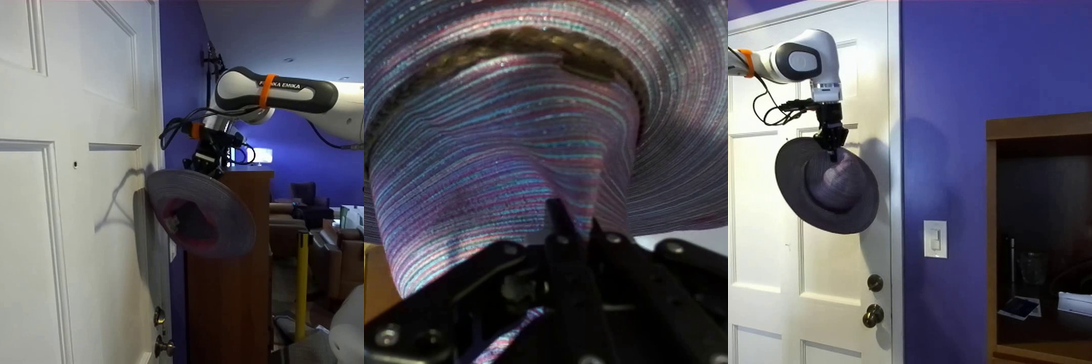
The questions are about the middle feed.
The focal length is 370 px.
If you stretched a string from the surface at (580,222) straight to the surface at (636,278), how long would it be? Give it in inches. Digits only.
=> 1.8
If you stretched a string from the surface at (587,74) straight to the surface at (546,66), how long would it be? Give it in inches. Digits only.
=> 0.8
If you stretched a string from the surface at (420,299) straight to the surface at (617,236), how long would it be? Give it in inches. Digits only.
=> 2.8
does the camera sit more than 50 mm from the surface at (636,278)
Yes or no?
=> yes
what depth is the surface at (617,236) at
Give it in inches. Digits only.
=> 5.2
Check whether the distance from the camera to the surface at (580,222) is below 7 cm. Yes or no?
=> no
